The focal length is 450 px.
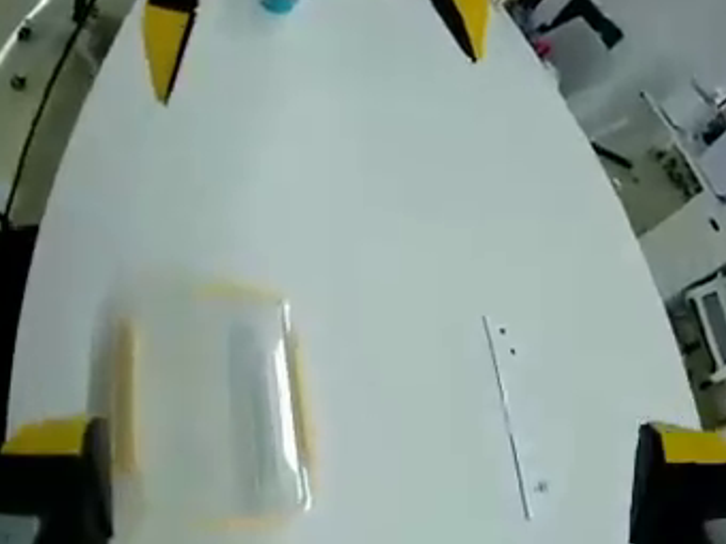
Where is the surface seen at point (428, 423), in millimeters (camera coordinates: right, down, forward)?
(75, 177, 500)

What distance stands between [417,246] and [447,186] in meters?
0.157

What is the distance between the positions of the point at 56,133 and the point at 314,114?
1121 mm

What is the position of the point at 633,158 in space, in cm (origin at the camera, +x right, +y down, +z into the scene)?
(213.7, -85.4, 301.1)

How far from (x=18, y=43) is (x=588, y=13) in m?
3.146

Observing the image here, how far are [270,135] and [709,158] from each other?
2463 millimetres

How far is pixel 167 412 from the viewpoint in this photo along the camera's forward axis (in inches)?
14.89

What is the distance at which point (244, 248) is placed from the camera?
1.643ft

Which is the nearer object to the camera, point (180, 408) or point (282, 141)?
point (180, 408)

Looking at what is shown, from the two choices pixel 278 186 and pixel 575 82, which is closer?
pixel 278 186

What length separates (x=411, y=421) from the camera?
0.491 meters

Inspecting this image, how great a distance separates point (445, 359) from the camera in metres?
0.555

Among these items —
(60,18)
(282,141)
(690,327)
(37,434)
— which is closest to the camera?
(37,434)

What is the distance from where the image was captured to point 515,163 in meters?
0.880

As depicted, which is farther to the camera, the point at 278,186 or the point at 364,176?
the point at 364,176

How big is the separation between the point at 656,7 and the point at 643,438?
3.151m

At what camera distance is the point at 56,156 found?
1178 mm

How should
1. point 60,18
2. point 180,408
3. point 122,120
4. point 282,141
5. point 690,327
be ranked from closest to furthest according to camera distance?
point 180,408 → point 122,120 → point 282,141 → point 60,18 → point 690,327

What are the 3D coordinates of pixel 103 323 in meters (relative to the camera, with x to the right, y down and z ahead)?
(-0.252, 0.054, 0.386)

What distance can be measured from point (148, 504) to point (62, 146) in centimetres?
133.9

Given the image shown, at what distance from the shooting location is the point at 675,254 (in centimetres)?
197.7

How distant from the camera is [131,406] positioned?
0.300 metres

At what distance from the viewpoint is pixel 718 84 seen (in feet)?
7.860
